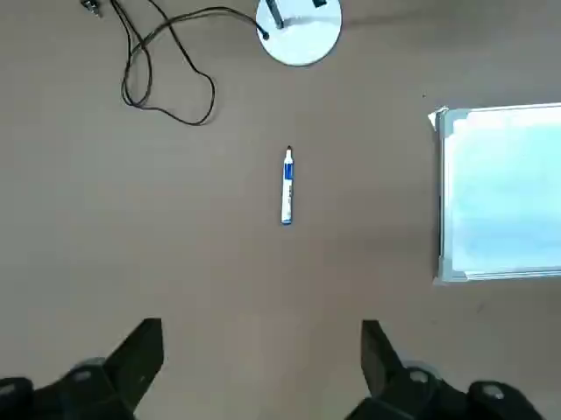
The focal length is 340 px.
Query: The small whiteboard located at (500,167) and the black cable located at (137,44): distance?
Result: 65.2 centimetres.
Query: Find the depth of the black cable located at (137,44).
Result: 57.6 centimetres.
